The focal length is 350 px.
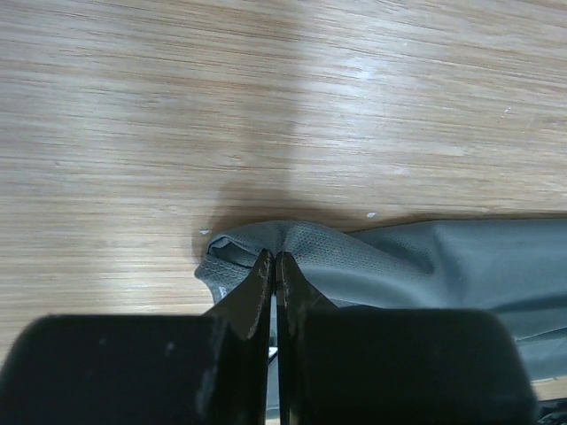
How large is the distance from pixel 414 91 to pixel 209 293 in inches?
5.68

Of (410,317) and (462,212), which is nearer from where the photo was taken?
(410,317)

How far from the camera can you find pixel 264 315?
83 millimetres

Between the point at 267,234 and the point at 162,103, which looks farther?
the point at 267,234

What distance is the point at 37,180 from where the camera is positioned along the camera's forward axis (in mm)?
134

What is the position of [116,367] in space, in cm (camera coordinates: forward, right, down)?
(3.0, -1.5, 1.4)

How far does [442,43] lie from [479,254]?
13.6 centimetres

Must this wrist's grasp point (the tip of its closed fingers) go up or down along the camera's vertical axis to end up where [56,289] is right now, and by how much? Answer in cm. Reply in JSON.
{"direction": "down", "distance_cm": 2.0}

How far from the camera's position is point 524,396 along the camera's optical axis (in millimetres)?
29

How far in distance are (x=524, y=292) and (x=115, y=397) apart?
0.950ft

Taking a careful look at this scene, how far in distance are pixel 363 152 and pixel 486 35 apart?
2.36 inches

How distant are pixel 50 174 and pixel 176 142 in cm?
5.1

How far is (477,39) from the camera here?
0.408 ft

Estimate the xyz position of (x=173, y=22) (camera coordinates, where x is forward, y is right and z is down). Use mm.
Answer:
(106, -34, -59)

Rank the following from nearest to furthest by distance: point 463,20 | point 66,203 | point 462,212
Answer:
1. point 463,20
2. point 66,203
3. point 462,212

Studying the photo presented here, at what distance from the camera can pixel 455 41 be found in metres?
0.123

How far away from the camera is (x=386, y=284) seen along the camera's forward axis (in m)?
0.193

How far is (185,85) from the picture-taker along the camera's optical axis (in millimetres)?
119

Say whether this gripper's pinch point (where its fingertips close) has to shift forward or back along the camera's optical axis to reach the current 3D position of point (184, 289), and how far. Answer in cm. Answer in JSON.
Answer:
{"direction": "forward", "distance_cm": 4.0}

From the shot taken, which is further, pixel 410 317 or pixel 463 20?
pixel 463 20

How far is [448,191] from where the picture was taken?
0.564ft

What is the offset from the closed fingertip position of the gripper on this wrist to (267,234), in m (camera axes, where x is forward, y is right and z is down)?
(0.010, -0.004, -0.009)

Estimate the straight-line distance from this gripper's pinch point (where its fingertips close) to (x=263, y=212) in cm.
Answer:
2.4

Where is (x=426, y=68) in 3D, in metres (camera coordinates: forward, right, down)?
(0.128, 0.053, -0.054)

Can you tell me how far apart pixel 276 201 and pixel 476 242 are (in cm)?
12.4

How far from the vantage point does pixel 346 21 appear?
4.48 inches

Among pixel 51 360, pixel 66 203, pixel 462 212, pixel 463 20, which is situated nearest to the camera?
pixel 51 360
